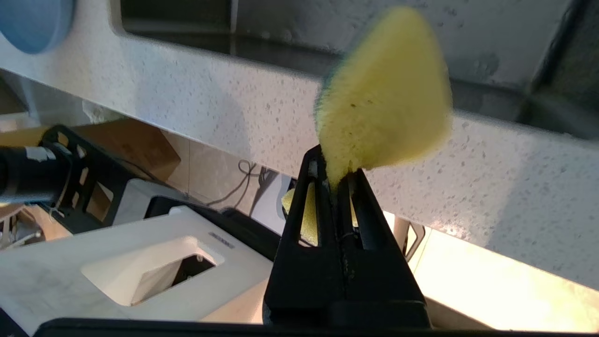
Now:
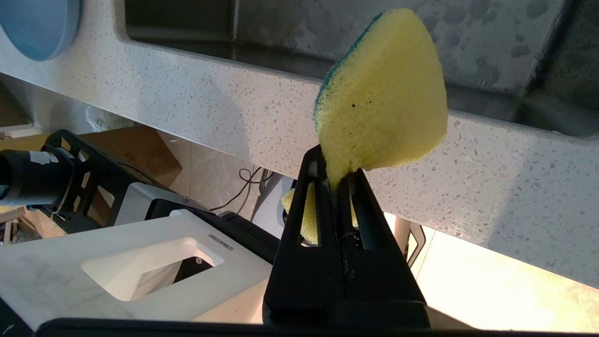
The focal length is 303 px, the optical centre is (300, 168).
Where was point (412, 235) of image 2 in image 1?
[411, 227]
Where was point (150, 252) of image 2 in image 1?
[151, 252]
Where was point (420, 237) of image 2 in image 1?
[419, 229]
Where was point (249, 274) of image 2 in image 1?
[250, 273]
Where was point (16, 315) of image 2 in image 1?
[15, 323]
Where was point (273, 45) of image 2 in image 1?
[273, 37]
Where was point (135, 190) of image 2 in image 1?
[134, 186]
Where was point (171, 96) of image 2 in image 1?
[170, 93]
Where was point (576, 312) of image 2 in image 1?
[572, 303]
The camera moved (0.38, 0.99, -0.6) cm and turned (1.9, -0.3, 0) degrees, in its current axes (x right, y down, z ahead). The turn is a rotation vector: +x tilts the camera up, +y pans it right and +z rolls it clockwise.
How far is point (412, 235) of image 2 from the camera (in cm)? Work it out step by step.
In image 1: (411, 227)
Lens distortion: small
Without the rotation = (411, 227) rotated by (-1.9, 0.3, 0) degrees = (414, 238)
Disparity in y = 238 - 235 = 3 px, too small to triangulate
Depth ≈ 98.3 cm
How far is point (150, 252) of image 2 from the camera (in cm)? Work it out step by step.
In image 1: (151, 252)
Lens distortion: small
Without the rotation = (151, 252) rotated by (-1.9, 0.3, 0) degrees = (152, 263)
Disparity in y = 263 - 252 = 11 px
Pixels from centre = 263 - 168 = 95 px
Depth = (focal length * move down - pixels from centre * move ahead) / disparity = (303 * 0.99 - 95 * (-0.6)) / 11 = (299.97 - (-57)) / 11 = 356.97 / 11 = 32.5 cm
